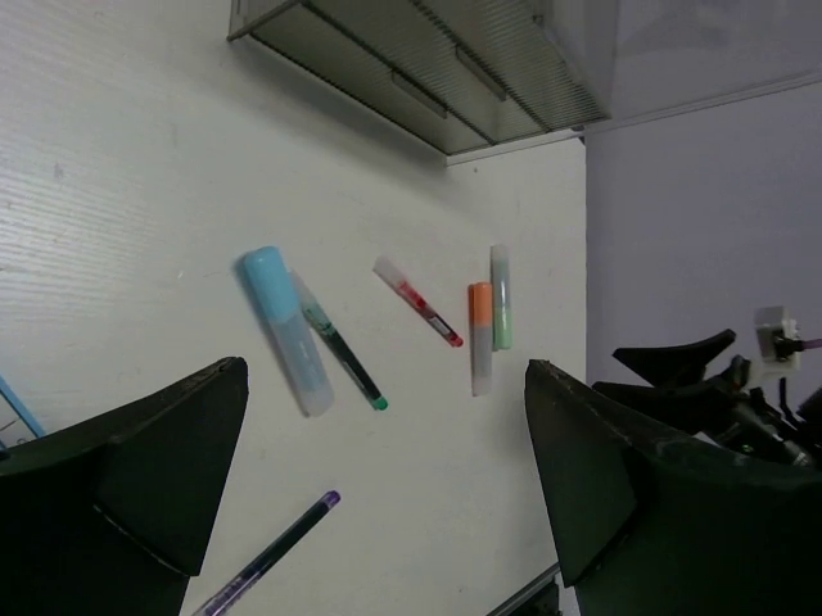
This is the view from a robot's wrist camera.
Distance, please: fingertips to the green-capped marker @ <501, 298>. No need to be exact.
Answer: about 44 centimetres
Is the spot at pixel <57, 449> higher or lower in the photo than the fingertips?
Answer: lower
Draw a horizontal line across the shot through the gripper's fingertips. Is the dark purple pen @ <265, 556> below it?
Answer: yes
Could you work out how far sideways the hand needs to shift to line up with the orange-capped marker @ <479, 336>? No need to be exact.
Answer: 8 centimetres to the right
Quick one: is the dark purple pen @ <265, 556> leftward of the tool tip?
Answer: yes
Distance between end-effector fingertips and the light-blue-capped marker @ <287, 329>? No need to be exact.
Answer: about 18 centimetres
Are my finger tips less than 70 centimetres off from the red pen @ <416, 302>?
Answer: yes
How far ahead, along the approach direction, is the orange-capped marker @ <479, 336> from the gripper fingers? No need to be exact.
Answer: about 23 centimetres
